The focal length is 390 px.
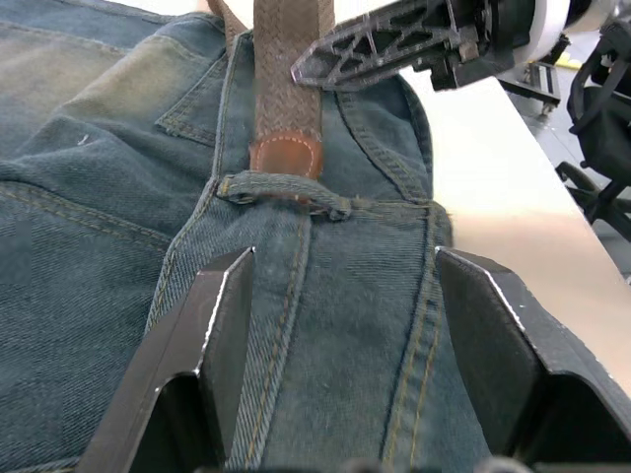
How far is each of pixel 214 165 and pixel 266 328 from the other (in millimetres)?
89

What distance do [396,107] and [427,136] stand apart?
0.027m

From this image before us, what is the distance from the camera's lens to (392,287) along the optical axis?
0.498 feet

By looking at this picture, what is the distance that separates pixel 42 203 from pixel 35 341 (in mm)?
56

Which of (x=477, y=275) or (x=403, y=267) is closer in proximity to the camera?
(x=477, y=275)

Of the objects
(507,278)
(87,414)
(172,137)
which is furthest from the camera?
(172,137)

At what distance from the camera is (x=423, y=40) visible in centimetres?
17.2

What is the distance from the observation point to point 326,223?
0.549 feet

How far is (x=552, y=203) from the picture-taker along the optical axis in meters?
0.241

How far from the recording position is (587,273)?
0.663 ft

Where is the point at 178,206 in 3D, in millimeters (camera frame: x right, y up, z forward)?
(-59, 11, 169)

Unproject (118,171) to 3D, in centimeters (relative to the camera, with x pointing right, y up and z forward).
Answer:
(-8.5, 2.6, 16.8)

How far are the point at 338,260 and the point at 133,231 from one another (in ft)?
0.268

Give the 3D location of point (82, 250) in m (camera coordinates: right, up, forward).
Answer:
(-0.086, -0.007, 0.143)

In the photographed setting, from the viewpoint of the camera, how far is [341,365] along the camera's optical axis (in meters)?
0.133

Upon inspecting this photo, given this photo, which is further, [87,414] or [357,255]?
[357,255]

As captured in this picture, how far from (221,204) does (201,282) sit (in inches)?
3.51

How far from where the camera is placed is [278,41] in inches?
7.61

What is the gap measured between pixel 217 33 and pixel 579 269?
0.295m

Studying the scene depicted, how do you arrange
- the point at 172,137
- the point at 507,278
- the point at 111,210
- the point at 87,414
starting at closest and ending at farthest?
the point at 507,278, the point at 87,414, the point at 111,210, the point at 172,137

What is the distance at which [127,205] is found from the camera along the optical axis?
15.9 centimetres

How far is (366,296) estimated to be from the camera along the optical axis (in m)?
0.149
